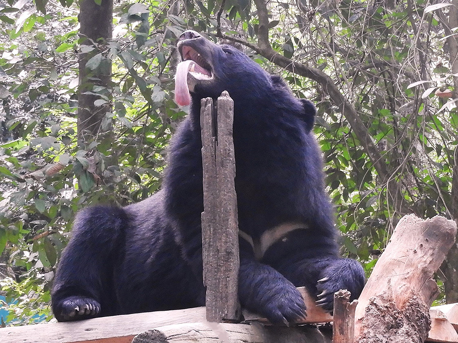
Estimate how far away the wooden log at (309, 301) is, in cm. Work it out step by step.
Edge pixels: (242, 315), (330, 314)
Real span ≈ 34.3 cm
Span in pixels = √((330 - 242)² + (315 - 314)²) = 88 px
Focal length ≈ 1100 px
Distance = focal length · real span / span in pixels = 1100 · 34.3 / 88 = 428.8 cm
